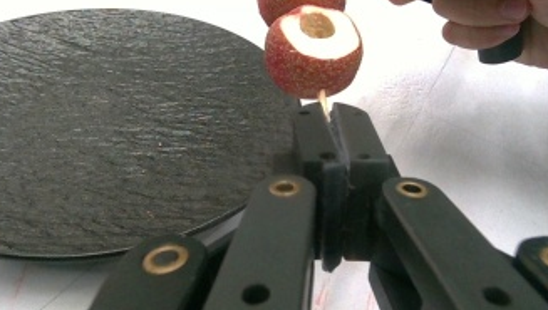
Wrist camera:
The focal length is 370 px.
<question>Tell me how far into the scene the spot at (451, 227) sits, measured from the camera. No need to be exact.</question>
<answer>7 cm</answer>
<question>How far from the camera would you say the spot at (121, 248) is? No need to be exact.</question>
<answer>15 cm</answer>
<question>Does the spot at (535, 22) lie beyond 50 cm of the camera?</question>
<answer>no</answer>
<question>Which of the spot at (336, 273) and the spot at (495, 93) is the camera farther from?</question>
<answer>the spot at (495, 93)</answer>
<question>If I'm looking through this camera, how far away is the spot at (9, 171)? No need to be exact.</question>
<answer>18 cm</answer>
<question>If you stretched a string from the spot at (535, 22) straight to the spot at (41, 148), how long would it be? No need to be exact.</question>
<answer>28 cm</answer>
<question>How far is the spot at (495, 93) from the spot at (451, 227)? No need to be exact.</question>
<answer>32 cm</answer>
